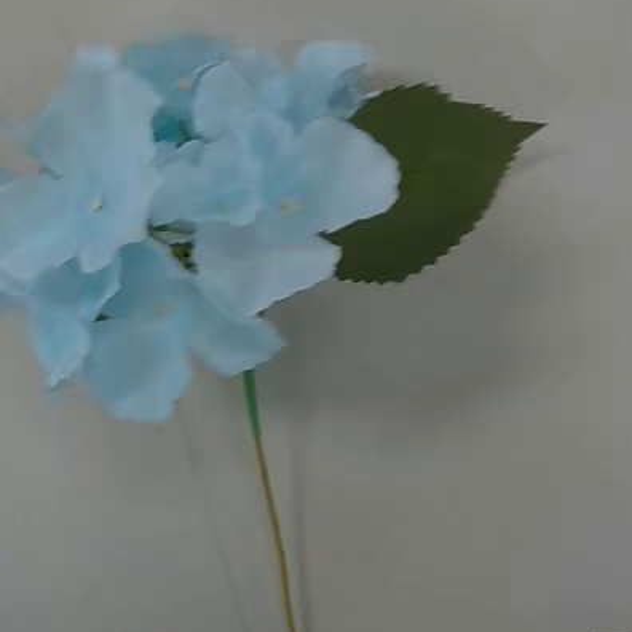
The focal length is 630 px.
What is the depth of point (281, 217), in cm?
16.5
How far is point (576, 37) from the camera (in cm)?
22.8
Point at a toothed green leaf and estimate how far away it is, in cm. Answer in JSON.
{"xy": [425, 179], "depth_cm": 24.3}
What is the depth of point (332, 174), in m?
0.171
